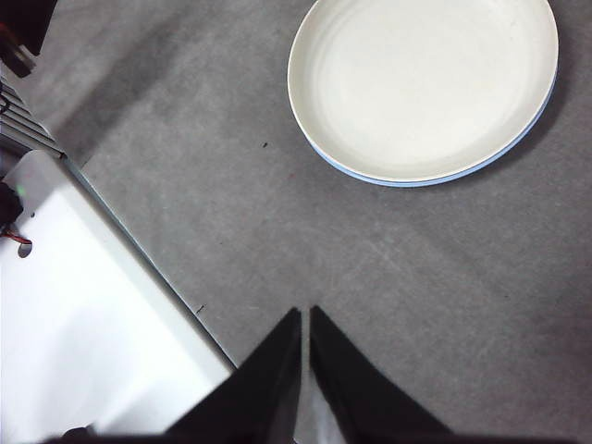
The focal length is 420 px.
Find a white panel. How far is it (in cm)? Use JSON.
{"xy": [83, 333], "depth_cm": 38.6}
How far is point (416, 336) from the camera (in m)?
0.30
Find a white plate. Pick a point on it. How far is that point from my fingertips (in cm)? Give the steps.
Where the fingertips would meet: at (306, 320), depth ≈ 12.3 cm
White plate: at (424, 85), depth ≈ 34.1 cm
Ahead = object depth − fingertip depth = 34.1 − 12.3 = 21.8 cm
Right of the fingertips ≈ 9.7 cm
Down from the fingertips ≈ -14.0 cm
Straight-line distance = √(ahead² + right² + down²) = √(21.8² + 9.7² + (-14.0)²) = 27.7 cm
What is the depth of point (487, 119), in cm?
31.4
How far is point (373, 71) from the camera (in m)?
0.36
